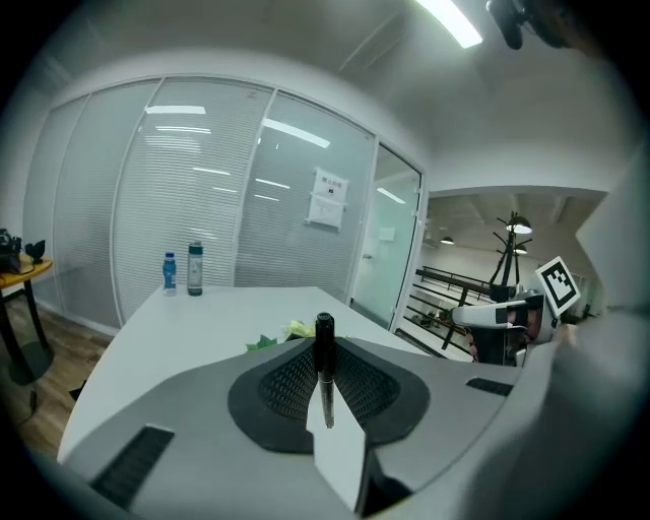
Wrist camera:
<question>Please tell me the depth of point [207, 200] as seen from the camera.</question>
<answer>89.9 cm.</answer>
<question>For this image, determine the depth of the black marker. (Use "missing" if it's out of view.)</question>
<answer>9.8 cm.</answer>
